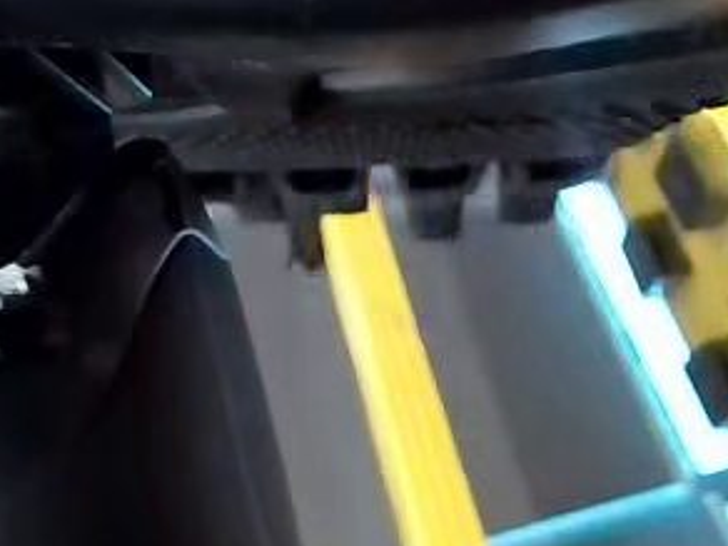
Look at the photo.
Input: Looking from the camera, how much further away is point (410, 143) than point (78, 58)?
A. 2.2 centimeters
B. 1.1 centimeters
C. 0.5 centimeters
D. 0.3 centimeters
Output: A. 2.2 centimeters
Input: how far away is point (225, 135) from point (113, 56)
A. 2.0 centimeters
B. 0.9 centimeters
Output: A. 2.0 centimeters
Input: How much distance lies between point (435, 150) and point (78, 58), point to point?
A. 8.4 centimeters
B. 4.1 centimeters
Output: B. 4.1 centimeters
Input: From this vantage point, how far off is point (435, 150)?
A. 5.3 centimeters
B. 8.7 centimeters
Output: B. 8.7 centimeters
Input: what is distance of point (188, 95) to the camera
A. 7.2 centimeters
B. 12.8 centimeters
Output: A. 7.2 centimeters
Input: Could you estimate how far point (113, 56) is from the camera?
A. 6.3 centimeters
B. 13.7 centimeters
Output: A. 6.3 centimeters
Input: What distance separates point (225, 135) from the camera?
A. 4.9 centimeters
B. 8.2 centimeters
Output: B. 8.2 centimeters
